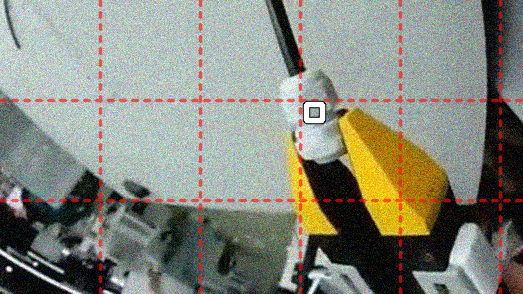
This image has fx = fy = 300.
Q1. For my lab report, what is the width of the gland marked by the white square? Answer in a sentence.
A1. It measures about 1.8 cm.

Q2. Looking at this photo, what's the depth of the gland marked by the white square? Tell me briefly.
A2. Maybe 10.1 cm.

